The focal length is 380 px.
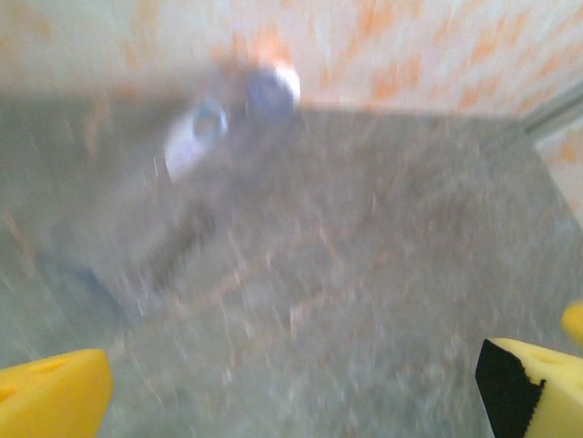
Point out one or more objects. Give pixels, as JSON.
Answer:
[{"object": "clear bottle", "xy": [211, 134]}]

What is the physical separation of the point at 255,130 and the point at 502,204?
0.296m

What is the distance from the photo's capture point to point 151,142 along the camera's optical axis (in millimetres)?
221

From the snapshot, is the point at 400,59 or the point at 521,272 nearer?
the point at 400,59

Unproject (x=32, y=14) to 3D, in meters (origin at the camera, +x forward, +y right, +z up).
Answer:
(0.166, -0.117, 0.092)

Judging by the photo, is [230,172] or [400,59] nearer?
[230,172]

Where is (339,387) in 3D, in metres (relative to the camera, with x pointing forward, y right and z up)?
(0.220, 0.028, -0.099)

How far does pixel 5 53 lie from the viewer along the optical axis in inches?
7.00

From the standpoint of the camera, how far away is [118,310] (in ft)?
0.579

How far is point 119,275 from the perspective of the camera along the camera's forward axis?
0.601 feet

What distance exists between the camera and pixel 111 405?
16.1 cm

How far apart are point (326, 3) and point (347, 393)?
0.231 metres

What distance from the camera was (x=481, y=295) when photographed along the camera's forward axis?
1.068ft

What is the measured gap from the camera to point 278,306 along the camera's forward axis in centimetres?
22.1

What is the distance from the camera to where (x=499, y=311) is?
0.330m

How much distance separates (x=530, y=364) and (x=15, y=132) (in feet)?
0.747

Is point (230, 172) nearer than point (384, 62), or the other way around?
point (230, 172)

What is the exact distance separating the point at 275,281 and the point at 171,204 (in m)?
0.076
